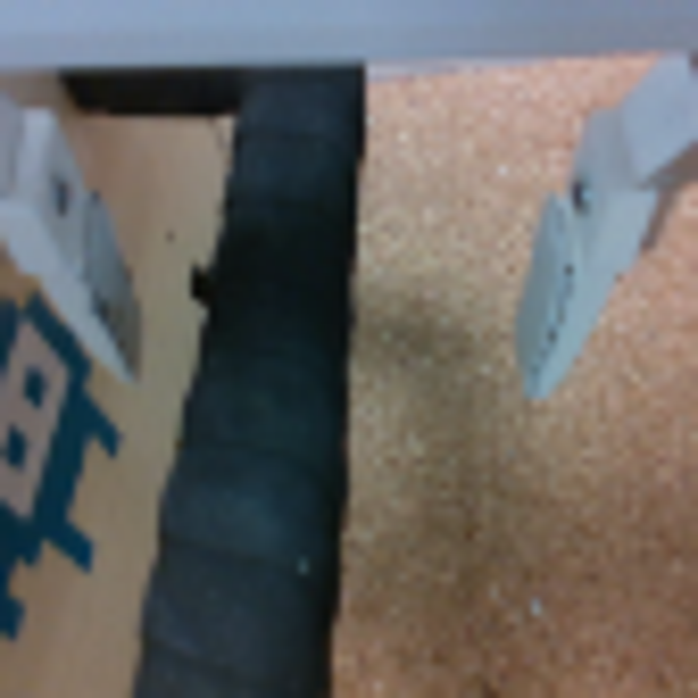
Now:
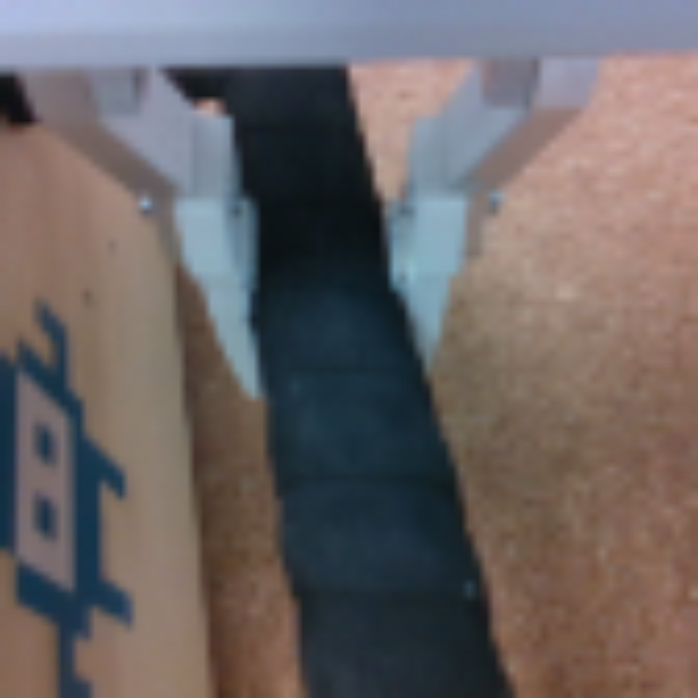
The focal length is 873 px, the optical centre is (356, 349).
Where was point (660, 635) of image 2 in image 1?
out of view
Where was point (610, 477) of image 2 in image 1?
out of view
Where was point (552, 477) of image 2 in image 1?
out of view
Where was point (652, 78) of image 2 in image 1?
out of view
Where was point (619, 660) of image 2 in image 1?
out of view
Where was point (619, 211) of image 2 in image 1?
out of view
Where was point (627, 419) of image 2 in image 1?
out of view
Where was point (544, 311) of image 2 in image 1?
out of view
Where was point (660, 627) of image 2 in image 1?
out of view
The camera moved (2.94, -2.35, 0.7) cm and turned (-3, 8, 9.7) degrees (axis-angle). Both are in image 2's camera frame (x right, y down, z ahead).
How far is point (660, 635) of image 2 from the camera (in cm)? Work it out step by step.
In image 1: out of view, so can't triangulate
Depth ~ 26.3 cm
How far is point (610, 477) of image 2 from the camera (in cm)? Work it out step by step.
In image 1: out of view, so can't triangulate
Depth ~ 28.9 cm
